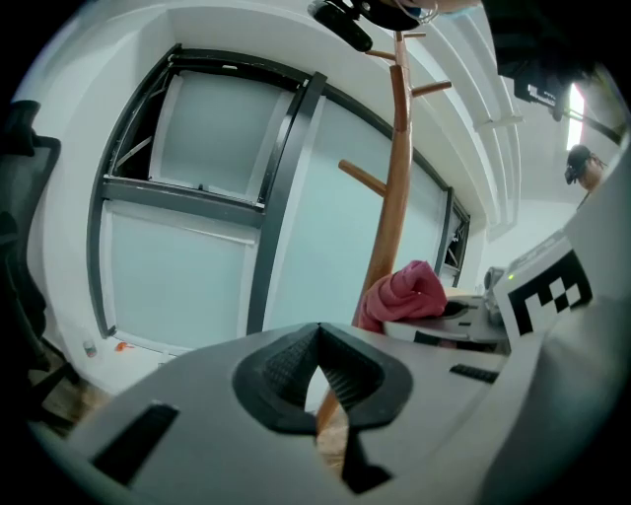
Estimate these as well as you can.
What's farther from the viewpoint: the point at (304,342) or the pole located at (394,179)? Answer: The pole located at (394,179).
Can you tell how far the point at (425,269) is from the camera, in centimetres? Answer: 11.2 centimetres.
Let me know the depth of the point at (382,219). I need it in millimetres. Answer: 176 millimetres.
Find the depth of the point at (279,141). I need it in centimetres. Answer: 54.7 centimetres.
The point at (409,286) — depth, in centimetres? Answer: 11.8 centimetres.
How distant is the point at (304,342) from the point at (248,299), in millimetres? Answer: 658 millimetres.
